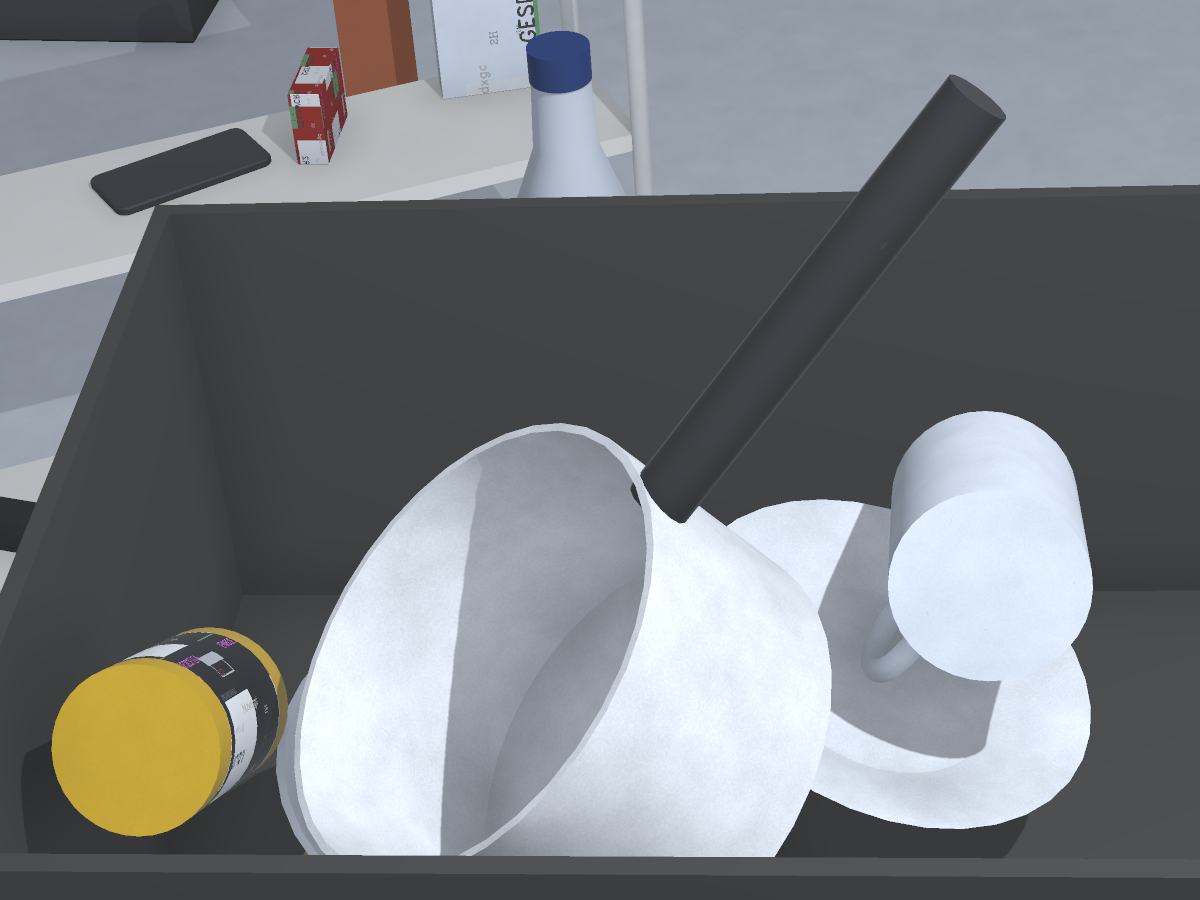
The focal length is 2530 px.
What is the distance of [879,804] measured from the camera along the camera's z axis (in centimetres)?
98.5

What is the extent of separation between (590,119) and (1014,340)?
23.2 centimetres

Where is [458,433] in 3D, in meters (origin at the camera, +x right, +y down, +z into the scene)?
(-0.065, -0.008, 1.167)

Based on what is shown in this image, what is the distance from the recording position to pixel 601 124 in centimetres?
228.6

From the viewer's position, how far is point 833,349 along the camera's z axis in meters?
1.12

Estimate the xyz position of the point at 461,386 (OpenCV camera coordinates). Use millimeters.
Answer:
(-63, -29, 1151)

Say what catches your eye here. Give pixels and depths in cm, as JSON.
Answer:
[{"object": "bottle", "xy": [168, 730], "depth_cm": 87.3}]

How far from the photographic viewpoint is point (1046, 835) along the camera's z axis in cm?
107.2

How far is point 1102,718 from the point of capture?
3.698 ft

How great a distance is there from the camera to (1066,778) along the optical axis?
1.02 meters

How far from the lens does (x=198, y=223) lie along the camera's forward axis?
110.8cm

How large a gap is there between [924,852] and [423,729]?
24.7 cm

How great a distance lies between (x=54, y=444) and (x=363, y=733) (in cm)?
165.3

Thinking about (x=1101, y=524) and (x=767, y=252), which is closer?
(x=767, y=252)

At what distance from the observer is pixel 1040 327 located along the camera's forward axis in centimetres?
111.1

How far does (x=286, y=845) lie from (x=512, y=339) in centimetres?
24.4

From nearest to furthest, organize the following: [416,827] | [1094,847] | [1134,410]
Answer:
1. [416,827]
2. [1094,847]
3. [1134,410]

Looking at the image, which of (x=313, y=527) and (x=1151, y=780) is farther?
(x=313, y=527)
